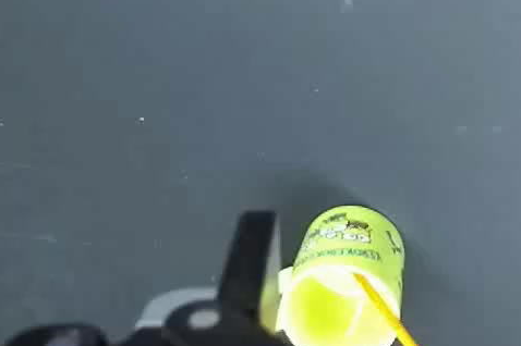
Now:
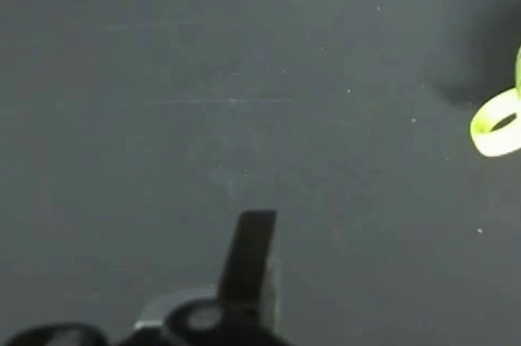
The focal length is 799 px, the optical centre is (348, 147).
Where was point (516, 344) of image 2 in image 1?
out of view
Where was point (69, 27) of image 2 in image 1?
out of view
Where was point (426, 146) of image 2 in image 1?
hidden
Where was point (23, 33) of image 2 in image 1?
out of view
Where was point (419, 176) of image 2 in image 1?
hidden
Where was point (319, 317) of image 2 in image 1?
out of view
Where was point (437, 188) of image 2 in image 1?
hidden
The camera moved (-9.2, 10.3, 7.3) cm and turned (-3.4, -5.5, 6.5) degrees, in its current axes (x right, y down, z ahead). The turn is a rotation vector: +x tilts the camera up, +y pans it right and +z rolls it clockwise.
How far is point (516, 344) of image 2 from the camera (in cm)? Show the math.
In image 1: out of view, so can't triangulate
Estimated depth ≈ 71.7 cm
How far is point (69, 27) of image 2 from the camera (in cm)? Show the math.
In image 1: out of view, so can't triangulate
Estimated depth ≈ 63.8 cm
